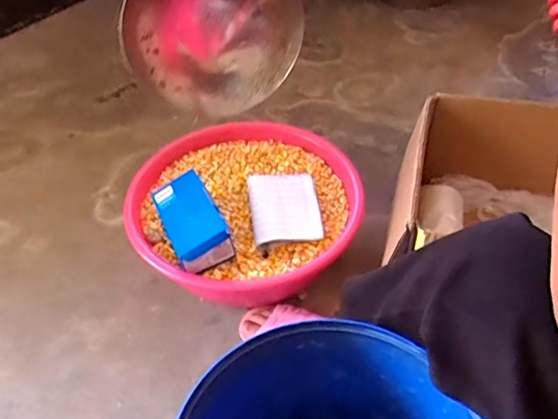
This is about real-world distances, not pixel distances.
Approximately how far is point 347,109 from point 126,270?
0.62 meters

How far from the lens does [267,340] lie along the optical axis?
48.7cm

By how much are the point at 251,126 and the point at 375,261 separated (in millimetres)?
327

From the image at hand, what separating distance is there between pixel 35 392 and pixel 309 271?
0.42 meters

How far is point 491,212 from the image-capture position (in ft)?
2.95

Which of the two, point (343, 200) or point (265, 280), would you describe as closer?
point (265, 280)

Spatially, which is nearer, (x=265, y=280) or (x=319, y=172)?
(x=265, y=280)

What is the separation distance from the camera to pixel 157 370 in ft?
2.42

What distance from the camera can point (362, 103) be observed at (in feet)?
3.87

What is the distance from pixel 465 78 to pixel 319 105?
14.65 inches

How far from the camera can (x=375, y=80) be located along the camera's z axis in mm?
1272

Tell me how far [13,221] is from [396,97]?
0.85 m

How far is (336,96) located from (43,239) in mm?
718

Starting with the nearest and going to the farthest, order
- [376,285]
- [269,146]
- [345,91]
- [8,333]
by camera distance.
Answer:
[376,285]
[8,333]
[269,146]
[345,91]

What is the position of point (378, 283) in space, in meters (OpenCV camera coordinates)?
(0.098, 0.072, 0.501)

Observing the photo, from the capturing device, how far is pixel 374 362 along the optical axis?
0.52 meters

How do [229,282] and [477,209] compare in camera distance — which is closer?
[229,282]

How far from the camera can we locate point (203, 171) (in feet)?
2.85

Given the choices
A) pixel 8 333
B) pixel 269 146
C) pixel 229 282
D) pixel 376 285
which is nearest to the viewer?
pixel 376 285

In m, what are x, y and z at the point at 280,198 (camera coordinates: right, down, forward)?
(0.002, -0.017, 0.810)

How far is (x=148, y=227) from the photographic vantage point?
2.563ft

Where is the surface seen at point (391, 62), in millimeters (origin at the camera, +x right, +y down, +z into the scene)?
(315, -409, 1425)

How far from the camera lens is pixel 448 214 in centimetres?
82.0
